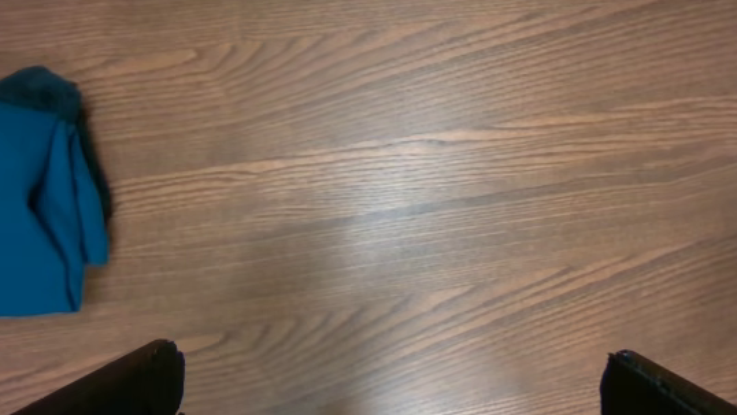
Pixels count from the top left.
### Checking: how far is the surface at column 734, row 123 from my camera right now? (in cm)
approximately 49.0cm

### How much distance separates the camera from the surface at column 460, row 180? (in cm)
approximately 46.6cm

### So how far is the surface at column 702, row 126 from the surface at column 452, row 47? (in cm)
approximately 30.5cm

### Tell me how far into the scene the surface at column 156, row 144 sits, measured from the camera. (in cm)
approximately 45.1cm

### In this picture, how far from the camera is the surface at column 452, row 47? (in cm)
approximately 47.7cm

### How far is the surface at column 734, row 123 to the surface at column 460, row 180? (in cm)
approximately 33.9cm

